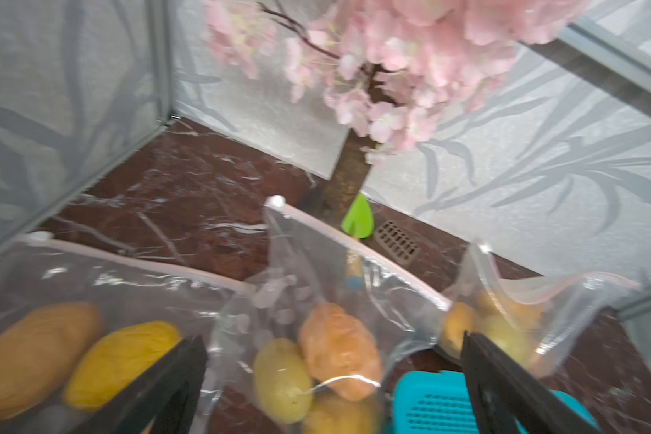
range to the yellow potato at pixel 127,351 from gripper tips: 244 millimetres
